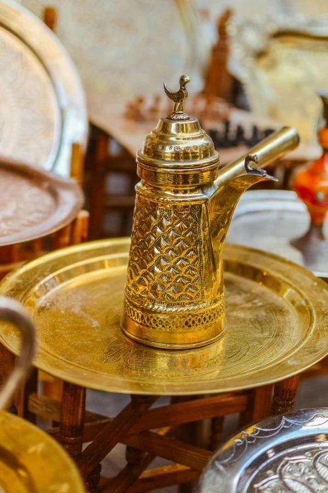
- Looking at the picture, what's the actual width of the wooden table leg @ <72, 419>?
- 2.1 cm.
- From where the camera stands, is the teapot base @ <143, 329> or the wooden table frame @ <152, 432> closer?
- The teapot base.
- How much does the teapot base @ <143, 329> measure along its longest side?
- 9.0 cm.
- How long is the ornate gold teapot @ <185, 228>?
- 24.4 cm.
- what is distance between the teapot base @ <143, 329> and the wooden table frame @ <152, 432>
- 19.7 cm.
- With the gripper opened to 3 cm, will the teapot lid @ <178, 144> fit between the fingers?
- No.
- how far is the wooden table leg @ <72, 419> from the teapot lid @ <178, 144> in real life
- 26.2 cm.
